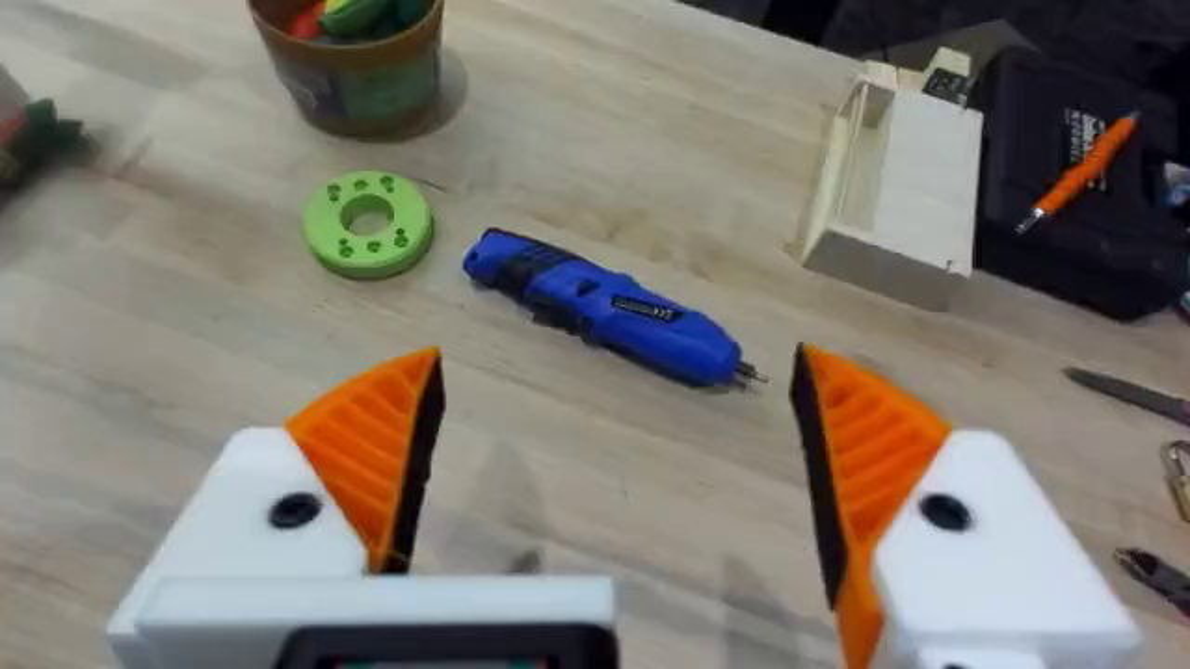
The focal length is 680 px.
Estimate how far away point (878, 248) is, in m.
0.51
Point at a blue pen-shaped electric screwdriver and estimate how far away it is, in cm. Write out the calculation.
Pixel: (588, 300)
Opposite edges: (470, 250), (756, 371)
Apparent size = √((756 - 470)² + (371 - 250)²) = 311 px
True size ≈ 22.1 cm
Distance = focal length · true size / apparent size = 680 · 22.1 / 311 = 48.3 cm
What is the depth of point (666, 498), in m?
0.45
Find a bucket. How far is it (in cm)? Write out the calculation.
Pixel: (361, 86)
Opposite edges: (276, 68), (439, 68)
Apparent size = 439 - 276 = 163 px
True size ≈ 11.8 cm
Distance = focal length · true size / apparent size = 680 · 11.8 / 163 = 49.2 cm
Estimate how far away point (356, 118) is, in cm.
52.7
